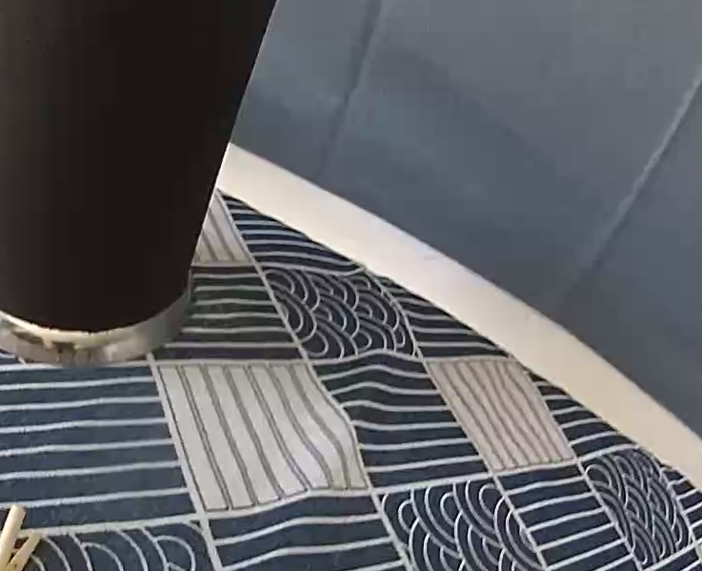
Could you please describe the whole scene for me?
A dark, cylindrical object with a shiny silver base stands on a navy and white surface decorated with squares of stripes and overlapping arcs. The surface has a curved white edge, with blue-grey panels beyond it. The tips of some pale, thin sticks are just visible in the lower left corner.
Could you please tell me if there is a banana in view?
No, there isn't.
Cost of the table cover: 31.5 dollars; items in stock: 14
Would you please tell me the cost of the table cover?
The table cover costs 31.5 dollars.
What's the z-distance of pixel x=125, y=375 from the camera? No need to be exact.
22 cm
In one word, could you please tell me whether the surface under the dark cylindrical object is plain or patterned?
Patterned
